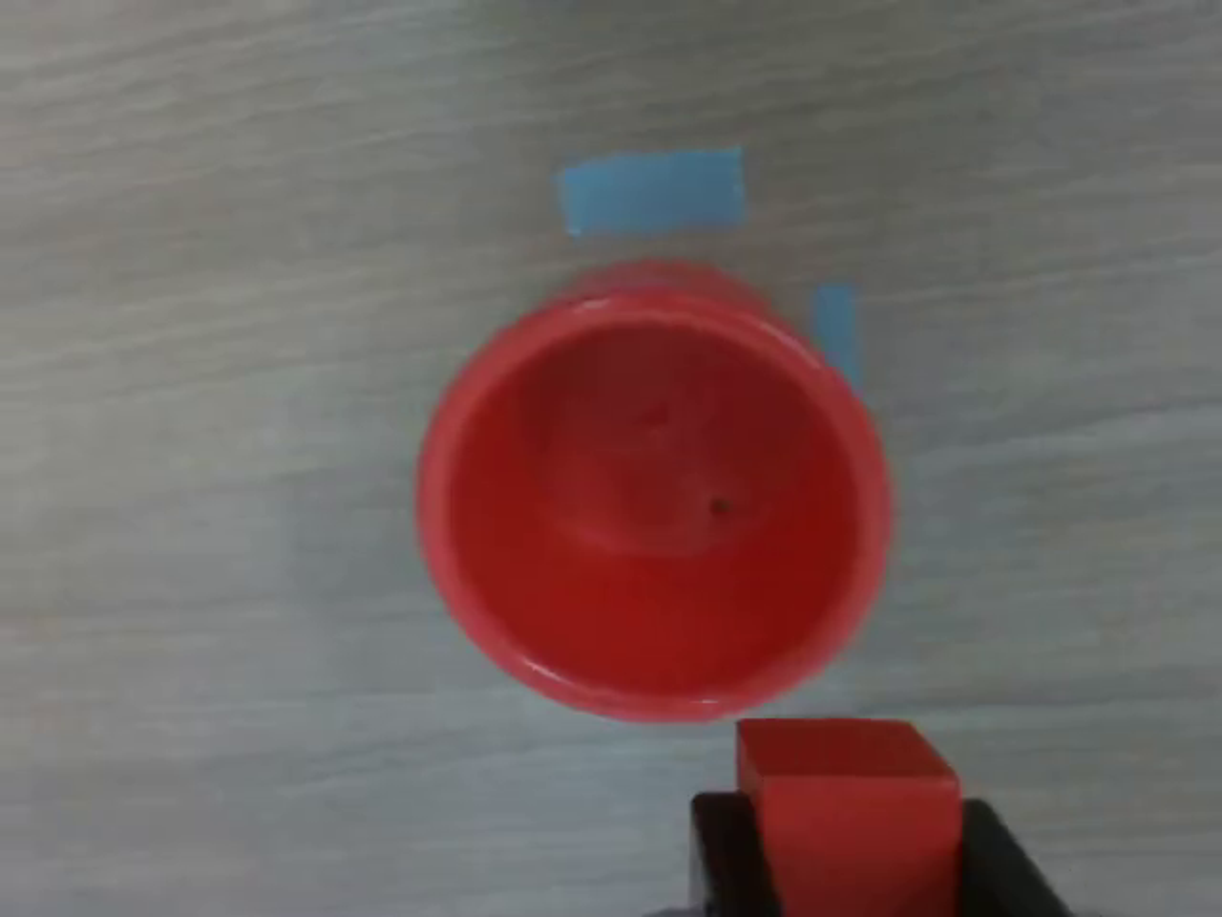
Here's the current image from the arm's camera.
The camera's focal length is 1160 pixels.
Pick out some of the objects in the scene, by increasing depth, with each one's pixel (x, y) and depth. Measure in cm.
- blue tape: [648, 193]; 28.3 cm
- blue tape: [833, 306]; 29.0 cm
- red cup: [648, 495]; 30.5 cm

